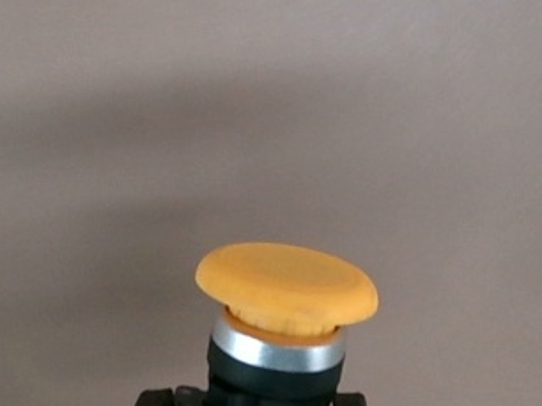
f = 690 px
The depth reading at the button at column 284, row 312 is 143 mm.
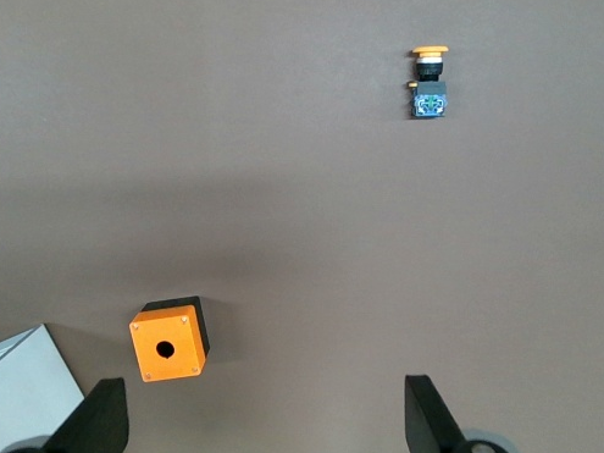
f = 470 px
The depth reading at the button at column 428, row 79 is 535 mm.
